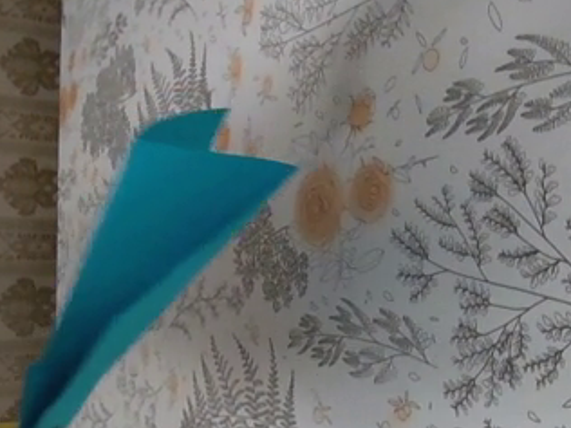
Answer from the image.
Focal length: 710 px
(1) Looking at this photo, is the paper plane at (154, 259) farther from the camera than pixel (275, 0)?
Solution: no
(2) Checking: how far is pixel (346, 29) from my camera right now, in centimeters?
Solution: 34.6cm
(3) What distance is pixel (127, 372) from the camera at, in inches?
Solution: 23.0in
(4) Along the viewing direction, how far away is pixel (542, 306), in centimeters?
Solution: 24.0cm
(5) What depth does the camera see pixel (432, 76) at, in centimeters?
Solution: 29.4cm
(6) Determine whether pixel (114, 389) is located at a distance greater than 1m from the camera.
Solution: no
